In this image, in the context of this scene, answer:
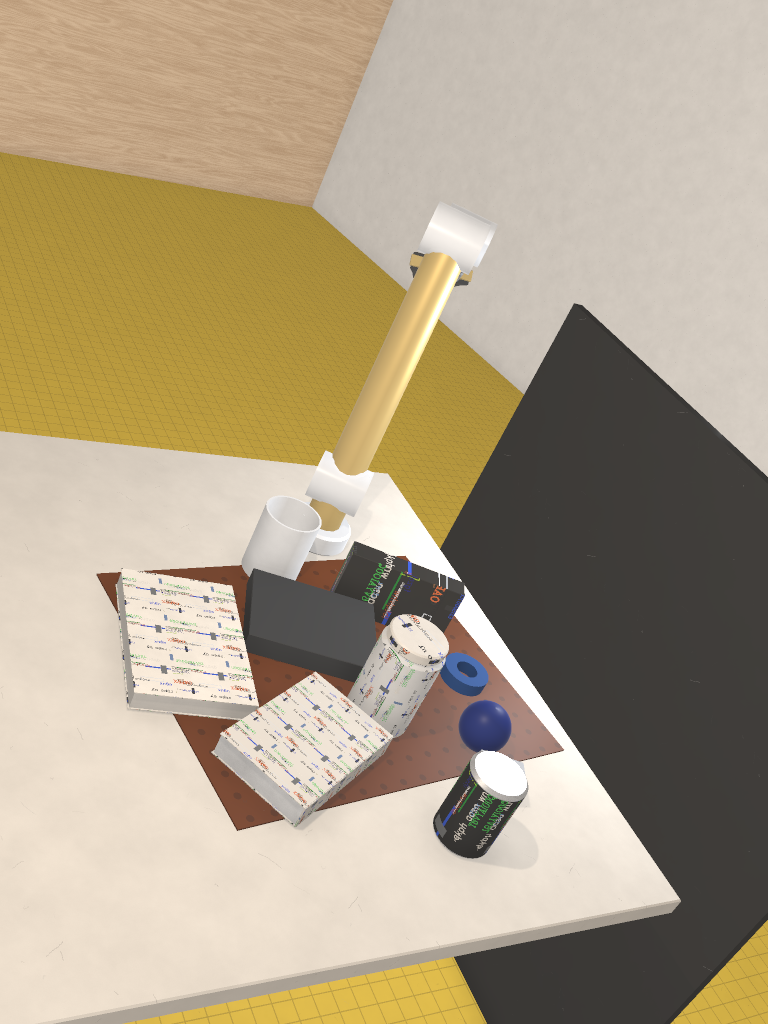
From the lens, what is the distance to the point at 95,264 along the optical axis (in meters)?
3.909

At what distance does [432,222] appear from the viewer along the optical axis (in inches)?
59.17

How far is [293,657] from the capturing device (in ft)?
4.615

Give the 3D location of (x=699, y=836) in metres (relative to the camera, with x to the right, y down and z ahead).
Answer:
(0.466, 0.479, 1.601)

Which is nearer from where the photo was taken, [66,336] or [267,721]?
[267,721]

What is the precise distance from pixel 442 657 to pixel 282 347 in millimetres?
2820

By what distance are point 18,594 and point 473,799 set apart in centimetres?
59.6

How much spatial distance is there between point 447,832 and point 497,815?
0.069 meters

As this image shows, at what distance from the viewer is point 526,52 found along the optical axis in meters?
4.498

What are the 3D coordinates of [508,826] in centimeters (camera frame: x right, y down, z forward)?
(15.3, 38.8, 133.7)

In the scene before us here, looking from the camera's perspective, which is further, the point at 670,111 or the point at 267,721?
the point at 670,111

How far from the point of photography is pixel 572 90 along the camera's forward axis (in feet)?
14.246

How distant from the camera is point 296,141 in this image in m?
5.228

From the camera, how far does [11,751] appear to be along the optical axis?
1123 millimetres

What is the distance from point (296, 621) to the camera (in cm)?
144.2

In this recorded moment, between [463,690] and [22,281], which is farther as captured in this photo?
[22,281]

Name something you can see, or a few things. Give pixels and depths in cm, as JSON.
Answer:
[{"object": "box", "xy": [307, 626], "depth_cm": 144.3}]

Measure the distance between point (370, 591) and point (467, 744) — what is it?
10.48 inches
